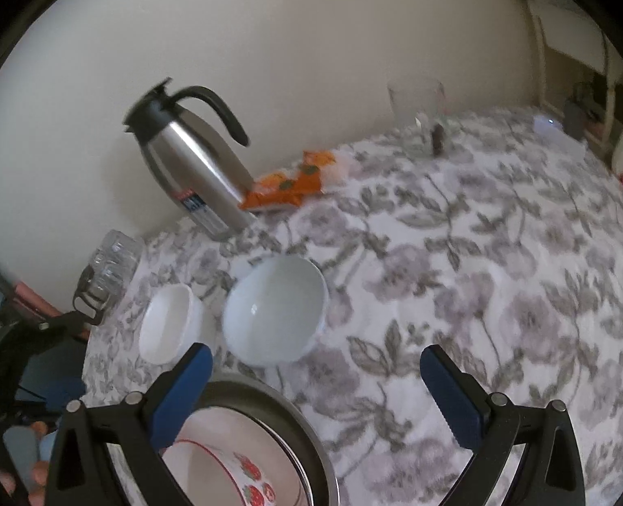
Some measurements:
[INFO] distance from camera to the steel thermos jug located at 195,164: 12.5 inches
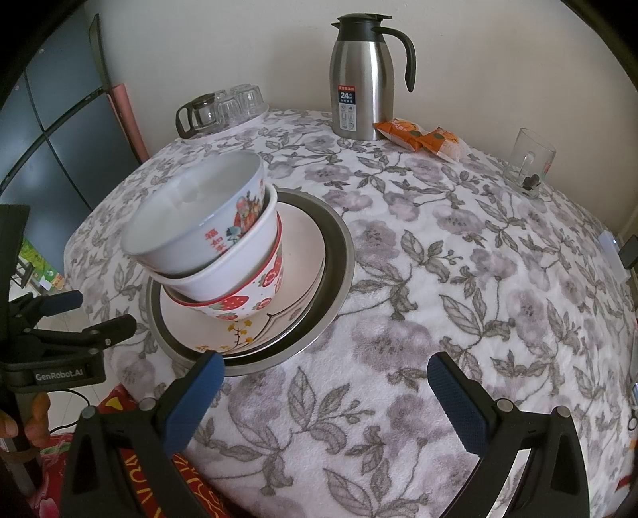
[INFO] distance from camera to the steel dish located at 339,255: 9.2 inches
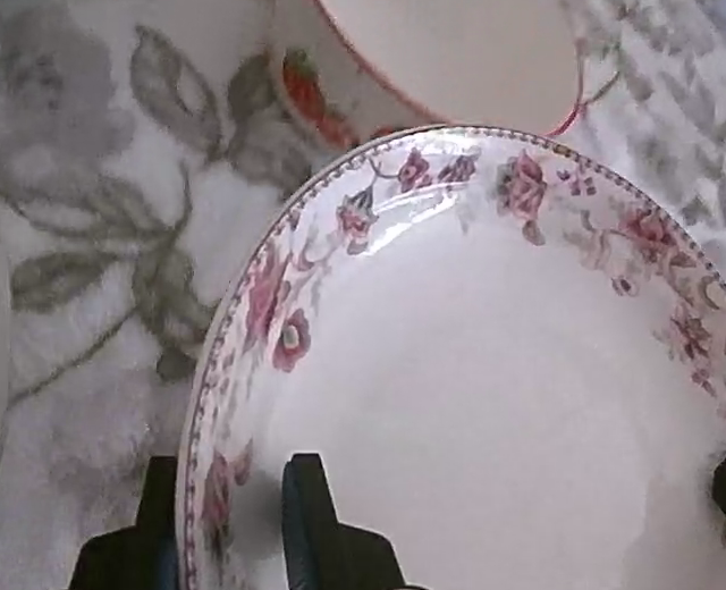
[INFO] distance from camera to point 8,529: 6.3 inches
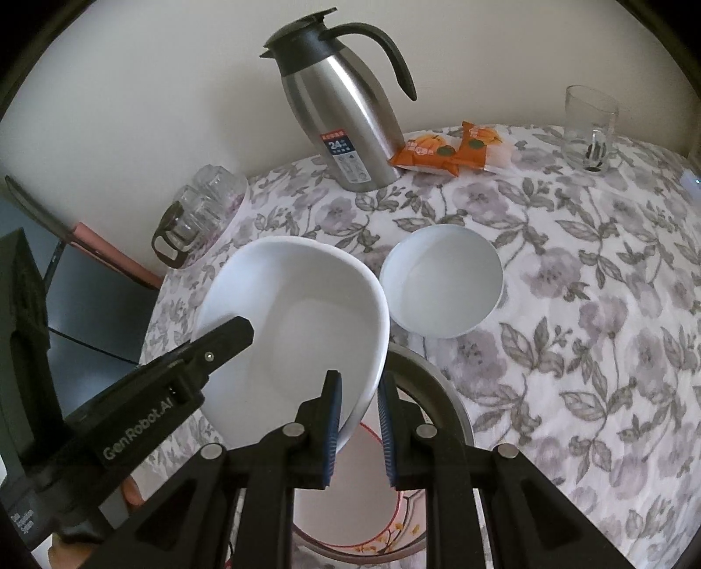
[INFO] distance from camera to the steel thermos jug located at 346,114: 10.7 inches
